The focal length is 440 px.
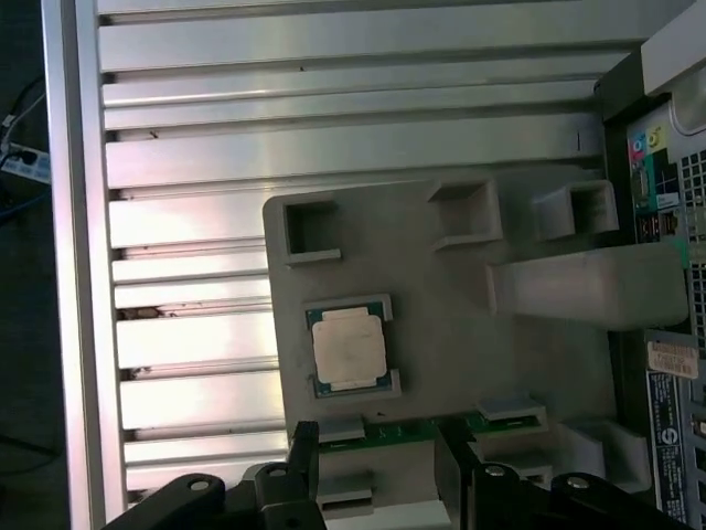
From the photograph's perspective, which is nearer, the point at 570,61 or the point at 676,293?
the point at 676,293

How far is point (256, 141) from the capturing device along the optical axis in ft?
0.958

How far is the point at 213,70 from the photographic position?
0.295 m

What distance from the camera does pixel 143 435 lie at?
0.286 meters

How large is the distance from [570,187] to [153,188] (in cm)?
26.2

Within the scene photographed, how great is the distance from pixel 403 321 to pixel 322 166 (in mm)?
116

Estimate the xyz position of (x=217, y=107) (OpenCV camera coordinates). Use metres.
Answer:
(-0.090, -0.110, 0.293)

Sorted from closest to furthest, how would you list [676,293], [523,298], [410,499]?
[676,293], [523,298], [410,499]

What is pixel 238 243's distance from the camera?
29.0cm

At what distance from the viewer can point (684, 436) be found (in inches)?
10.61

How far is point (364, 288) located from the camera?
28.3 cm

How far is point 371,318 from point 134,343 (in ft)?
0.515

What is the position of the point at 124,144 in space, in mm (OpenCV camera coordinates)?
(-152, -85, 290)

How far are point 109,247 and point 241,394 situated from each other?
131 mm

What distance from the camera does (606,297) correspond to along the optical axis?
15.2cm

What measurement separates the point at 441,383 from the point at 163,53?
28.8 cm

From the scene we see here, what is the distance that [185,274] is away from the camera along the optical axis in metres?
0.289

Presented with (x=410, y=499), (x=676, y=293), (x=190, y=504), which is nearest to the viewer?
(x=190, y=504)

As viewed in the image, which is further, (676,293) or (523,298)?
(523,298)

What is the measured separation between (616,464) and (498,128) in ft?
0.731

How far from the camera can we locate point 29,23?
1.107 m

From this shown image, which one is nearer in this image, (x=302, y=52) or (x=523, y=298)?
(x=523, y=298)

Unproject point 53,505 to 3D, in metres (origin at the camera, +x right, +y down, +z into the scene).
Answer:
(-0.741, 0.582, 1.076)
